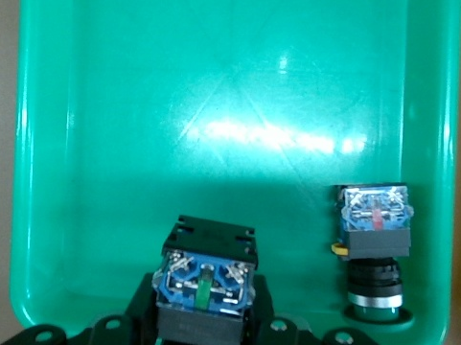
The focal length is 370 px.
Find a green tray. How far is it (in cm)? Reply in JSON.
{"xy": [211, 75], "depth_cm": 23.3}
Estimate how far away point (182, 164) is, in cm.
23.5
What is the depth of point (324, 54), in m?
0.227
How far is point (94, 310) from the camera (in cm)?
22.8
